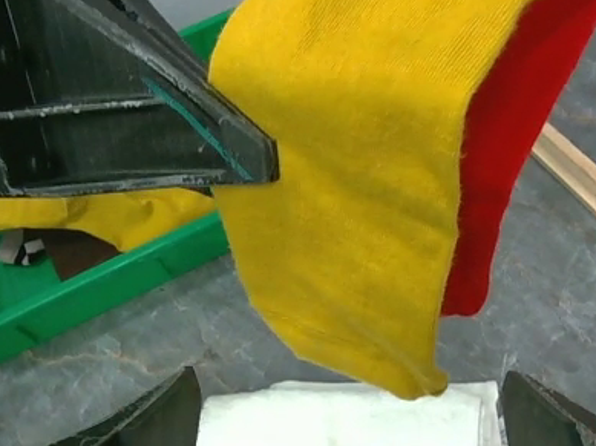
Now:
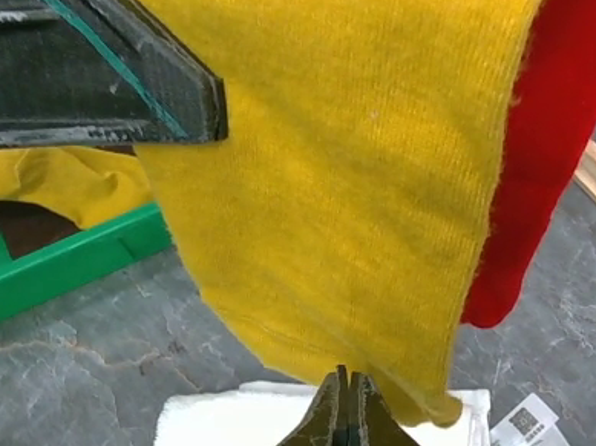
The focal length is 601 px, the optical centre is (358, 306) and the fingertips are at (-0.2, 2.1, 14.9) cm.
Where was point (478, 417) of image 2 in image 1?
[487, 405]
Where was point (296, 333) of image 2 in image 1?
[322, 327]
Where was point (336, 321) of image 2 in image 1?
[353, 312]
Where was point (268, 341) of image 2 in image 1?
[301, 334]
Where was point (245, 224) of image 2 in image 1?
[288, 241]
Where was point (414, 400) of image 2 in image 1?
[409, 369]
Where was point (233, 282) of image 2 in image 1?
[276, 288]
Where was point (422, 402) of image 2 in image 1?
[416, 370]
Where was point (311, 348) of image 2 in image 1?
[333, 339]
